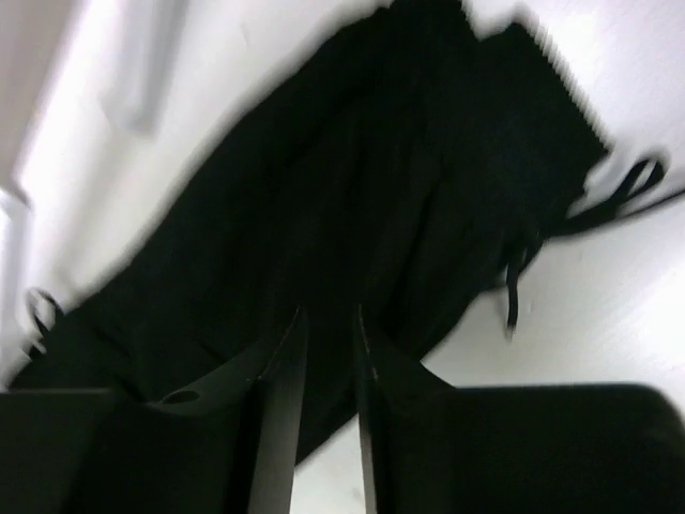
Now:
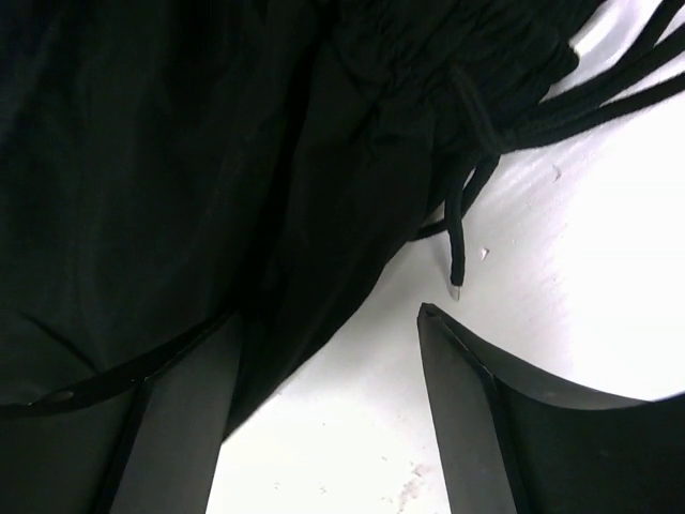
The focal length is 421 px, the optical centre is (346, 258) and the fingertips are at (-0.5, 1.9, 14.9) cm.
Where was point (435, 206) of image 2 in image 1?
[502, 269]
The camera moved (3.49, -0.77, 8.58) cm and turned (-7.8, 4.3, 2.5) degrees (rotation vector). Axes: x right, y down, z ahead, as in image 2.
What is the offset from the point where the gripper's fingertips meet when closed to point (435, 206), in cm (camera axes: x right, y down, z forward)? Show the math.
Match in image 1: (502, 269)
Lens distortion: small
Without the rotation = (502, 269) rotated by (7.8, -4.3, -2.5) degrees = (467, 206)
Parallax in x = 467 - 435 = 32 px
Pixels from centre = 467 - 346 = 121 px
Depth = (focal length * move right - pixels from centre * move ahead) / parallax = (421 * 3.49 - 121 * 8.58) / 32 = (1469.29 - 1038.18) / 32 = 431.11 / 32 = 13.5 cm
Right of the camera = (x - centre x) * depth / focal length = (435 - 346) * 13.5 / 421 = 2.9 cm
Down from the camera = (y - centre y) * depth / focal length = (206 - 258) * 13.5 / 421 = -1.7 cm
Offset = (right, down, depth) - fingertips = (2.9, -1.7, 13.5) - (-0.5, 1.9, 14.9) = (3.4, -3.6, -1.4) cm
If I closed now, would that point be between the fingertips? no
